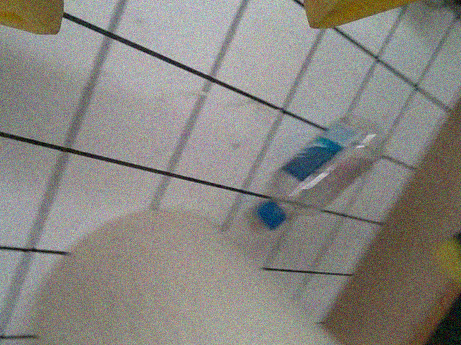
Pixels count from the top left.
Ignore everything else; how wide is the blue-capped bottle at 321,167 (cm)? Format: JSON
{"value_cm": 6.7}

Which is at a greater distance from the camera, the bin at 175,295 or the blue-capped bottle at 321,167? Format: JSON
{"value": "blue-capped bottle"}

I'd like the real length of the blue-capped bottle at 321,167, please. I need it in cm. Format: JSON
{"value_cm": 18.8}

